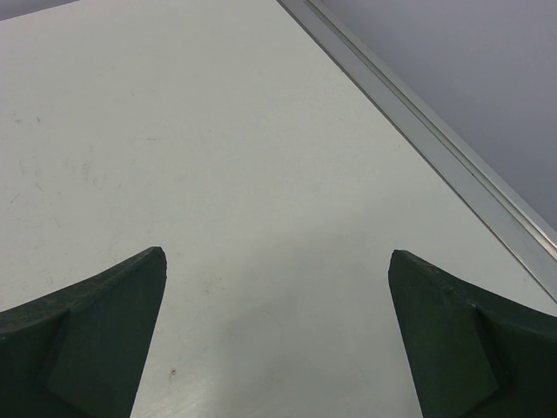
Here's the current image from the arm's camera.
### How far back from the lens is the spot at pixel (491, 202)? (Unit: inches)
11.2 inches.

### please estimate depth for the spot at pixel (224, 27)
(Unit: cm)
38.6 centimetres.

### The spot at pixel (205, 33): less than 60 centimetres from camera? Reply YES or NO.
YES.

